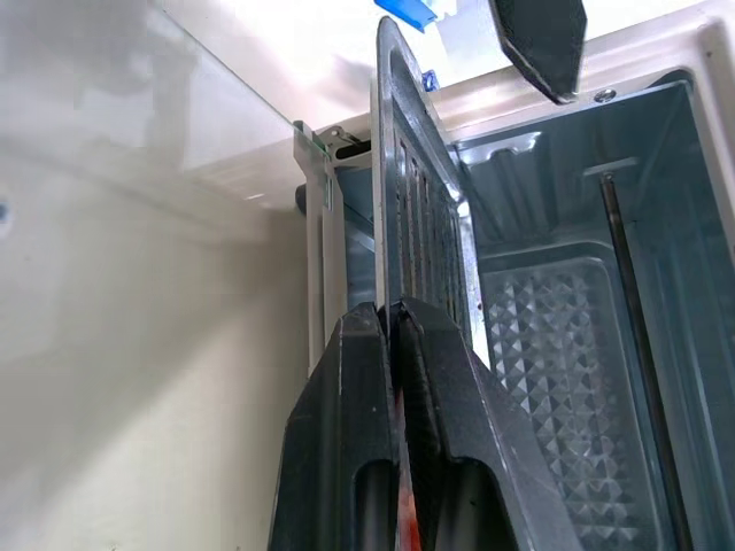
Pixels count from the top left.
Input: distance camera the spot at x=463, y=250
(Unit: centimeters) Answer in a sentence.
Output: Along the camera's viewing axis, the spot at x=463, y=250 is 21.7 cm out.
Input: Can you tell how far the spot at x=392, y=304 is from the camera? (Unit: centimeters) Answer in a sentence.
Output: From the viewpoint of this photo, the spot at x=392, y=304 is 9.3 cm away.
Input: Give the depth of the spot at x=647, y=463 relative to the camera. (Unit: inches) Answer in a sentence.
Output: In camera coordinates, the spot at x=647, y=463 has a depth of 9.8 in.
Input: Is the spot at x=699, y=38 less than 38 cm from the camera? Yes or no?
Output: yes
